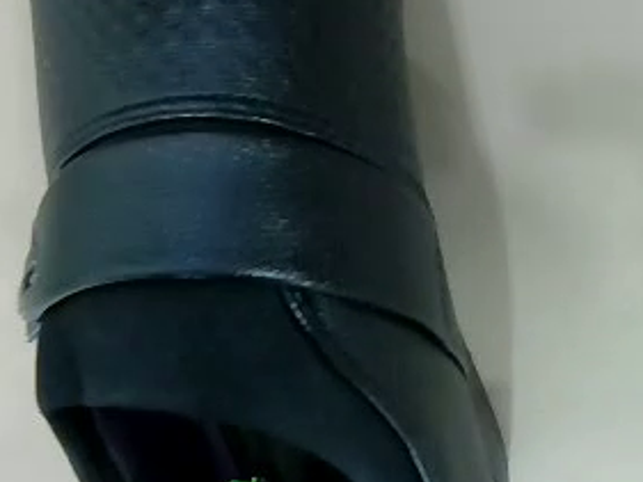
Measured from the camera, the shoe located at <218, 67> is 12 centimeters away.
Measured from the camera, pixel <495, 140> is 19 centimeters away.
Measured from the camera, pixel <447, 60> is 18 centimeters away.
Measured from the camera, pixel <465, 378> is 15 centimeters away.
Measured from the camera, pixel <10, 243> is 24 centimeters away.
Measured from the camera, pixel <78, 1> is 14 centimeters away.
